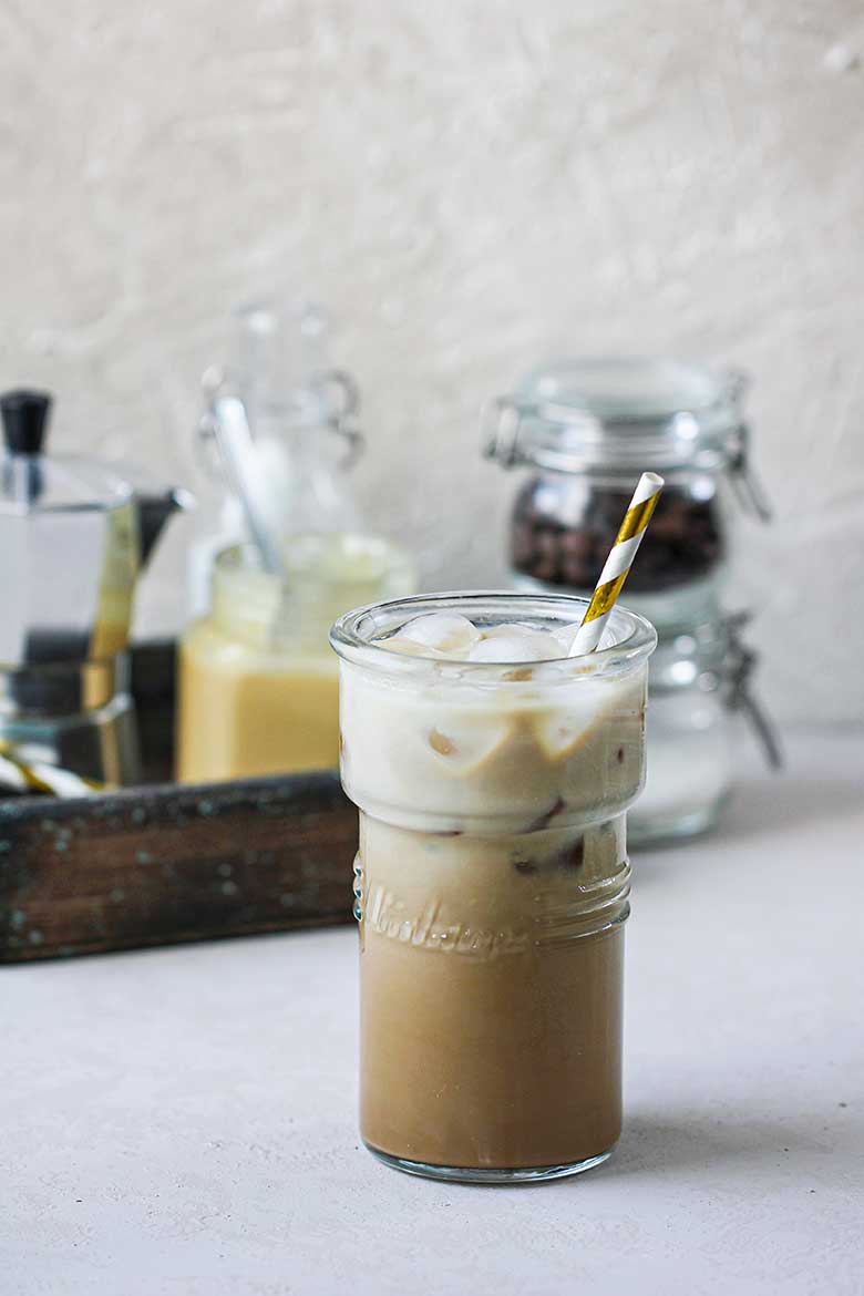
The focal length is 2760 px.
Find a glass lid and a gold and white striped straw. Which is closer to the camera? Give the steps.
Glass lid: at (618, 417), depth: about 102.5 cm
Gold and white striped straw: at (618, 564), depth: about 76.3 cm
Depths: 76.3 < 102.5
Closer: gold and white striped straw
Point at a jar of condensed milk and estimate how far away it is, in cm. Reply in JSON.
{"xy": [276, 655], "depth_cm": 100.8}
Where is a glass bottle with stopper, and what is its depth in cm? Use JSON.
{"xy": [275, 556], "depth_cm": 101.6}
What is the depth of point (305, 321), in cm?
107.0
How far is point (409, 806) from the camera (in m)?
0.767
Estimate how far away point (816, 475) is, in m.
1.168
